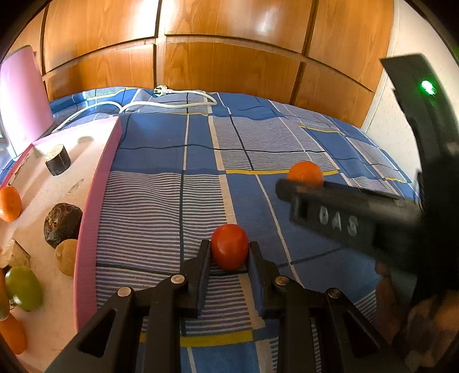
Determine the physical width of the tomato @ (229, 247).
0.9in
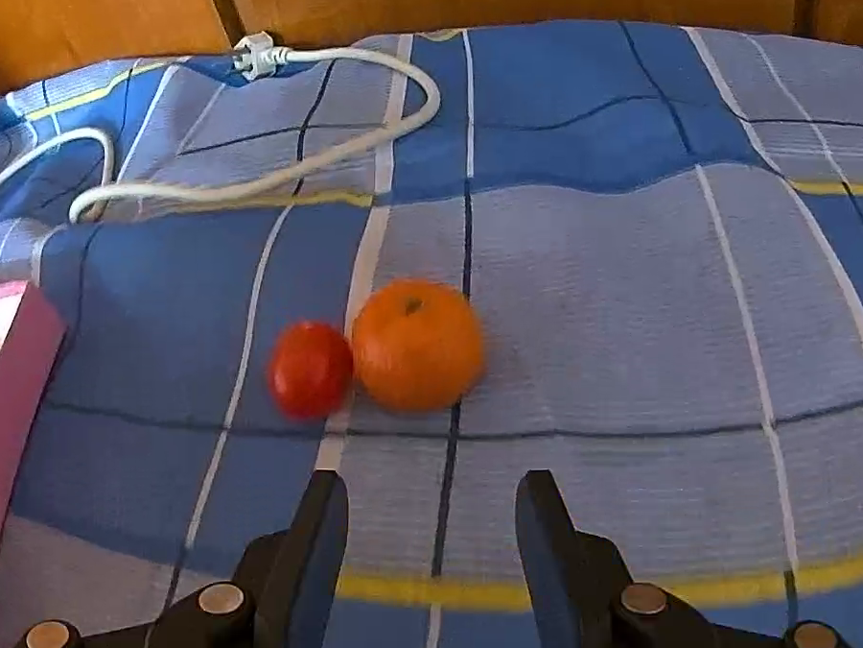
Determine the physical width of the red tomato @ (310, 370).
1.0in
